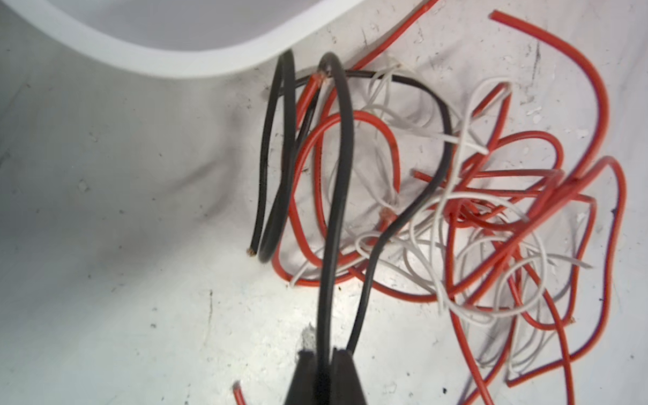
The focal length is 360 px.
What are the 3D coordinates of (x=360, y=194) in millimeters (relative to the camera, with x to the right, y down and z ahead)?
(17, -4, 173)

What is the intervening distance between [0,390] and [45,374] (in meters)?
0.014

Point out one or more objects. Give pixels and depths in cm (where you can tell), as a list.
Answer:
- black cable (336, 185)
- white bin (177, 59): 8.4 cm

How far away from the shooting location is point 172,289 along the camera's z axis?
0.154 meters

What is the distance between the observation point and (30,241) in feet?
0.447

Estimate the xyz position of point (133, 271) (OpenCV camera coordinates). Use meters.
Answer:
(-0.076, 0.025, 0.148)

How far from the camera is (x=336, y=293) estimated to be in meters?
0.175

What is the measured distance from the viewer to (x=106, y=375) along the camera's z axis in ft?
0.494

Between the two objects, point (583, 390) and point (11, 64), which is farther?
point (583, 390)

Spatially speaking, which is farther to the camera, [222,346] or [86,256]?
[222,346]

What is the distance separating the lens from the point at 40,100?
13.1 centimetres

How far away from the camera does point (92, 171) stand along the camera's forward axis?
0.139 metres

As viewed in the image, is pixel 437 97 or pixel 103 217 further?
pixel 437 97

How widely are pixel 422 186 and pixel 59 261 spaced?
0.518 ft

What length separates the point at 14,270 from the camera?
136 mm

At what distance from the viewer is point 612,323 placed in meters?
0.235

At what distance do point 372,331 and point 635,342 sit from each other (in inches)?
7.56

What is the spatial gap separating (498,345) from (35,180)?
0.762 ft
